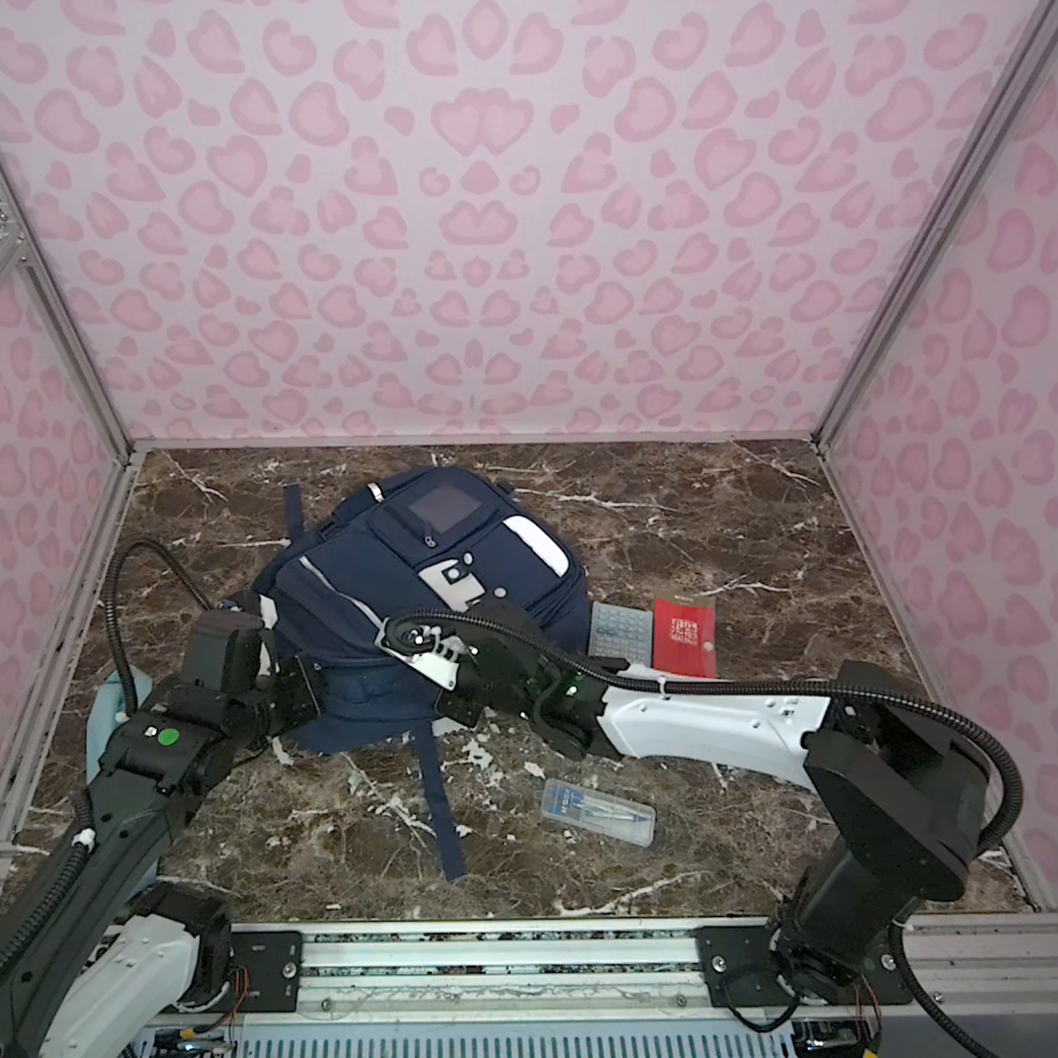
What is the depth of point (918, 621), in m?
1.058
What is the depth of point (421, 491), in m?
1.087
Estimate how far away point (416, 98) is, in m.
0.871
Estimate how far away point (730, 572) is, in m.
1.062
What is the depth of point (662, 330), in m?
1.114
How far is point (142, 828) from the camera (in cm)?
51.3
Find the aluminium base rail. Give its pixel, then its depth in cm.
(345, 967), 76.1 cm
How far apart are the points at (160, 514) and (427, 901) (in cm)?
68.1
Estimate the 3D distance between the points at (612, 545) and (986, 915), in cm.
58.4
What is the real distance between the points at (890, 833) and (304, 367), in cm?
95.2
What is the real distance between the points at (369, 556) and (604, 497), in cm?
39.0
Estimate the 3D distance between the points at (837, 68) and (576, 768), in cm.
86.5
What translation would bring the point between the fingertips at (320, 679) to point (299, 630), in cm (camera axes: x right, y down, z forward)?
-3.4, -4.4, 5.8
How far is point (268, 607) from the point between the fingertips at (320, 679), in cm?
10.8
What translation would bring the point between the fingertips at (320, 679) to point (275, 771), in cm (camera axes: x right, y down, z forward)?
-6.5, 12.6, 6.5
